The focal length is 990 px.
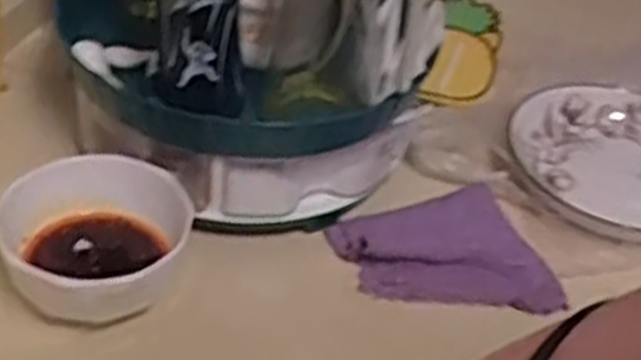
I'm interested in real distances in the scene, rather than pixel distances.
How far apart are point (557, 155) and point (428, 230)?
183 mm

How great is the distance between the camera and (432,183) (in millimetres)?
858

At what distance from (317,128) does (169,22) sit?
0.12 meters

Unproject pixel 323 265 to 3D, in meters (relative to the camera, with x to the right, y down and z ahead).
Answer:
(0.002, 0.065, 0.753)

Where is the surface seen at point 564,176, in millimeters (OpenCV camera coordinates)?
(215, -3, 869)

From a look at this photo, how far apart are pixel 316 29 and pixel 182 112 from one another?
109 mm

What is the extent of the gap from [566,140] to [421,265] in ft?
0.78

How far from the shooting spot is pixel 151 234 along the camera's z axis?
719 millimetres

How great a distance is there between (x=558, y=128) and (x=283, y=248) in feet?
1.02

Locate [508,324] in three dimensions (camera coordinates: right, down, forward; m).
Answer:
(0.143, 0.110, 0.746)

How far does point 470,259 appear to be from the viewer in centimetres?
75.6

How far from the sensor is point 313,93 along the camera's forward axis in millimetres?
750

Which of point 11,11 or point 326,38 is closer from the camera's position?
point 326,38

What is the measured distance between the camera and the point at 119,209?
71.8 cm

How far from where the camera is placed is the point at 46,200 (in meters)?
0.71

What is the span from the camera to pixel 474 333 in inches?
29.60

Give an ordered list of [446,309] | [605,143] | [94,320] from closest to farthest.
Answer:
1. [94,320]
2. [446,309]
3. [605,143]

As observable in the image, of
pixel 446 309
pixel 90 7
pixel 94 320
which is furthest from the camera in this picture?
pixel 90 7

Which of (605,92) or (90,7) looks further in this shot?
(605,92)

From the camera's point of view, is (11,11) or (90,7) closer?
(90,7)

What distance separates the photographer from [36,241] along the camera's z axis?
0.71 meters

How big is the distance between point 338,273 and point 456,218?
109mm

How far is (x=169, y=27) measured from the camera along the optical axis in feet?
2.18
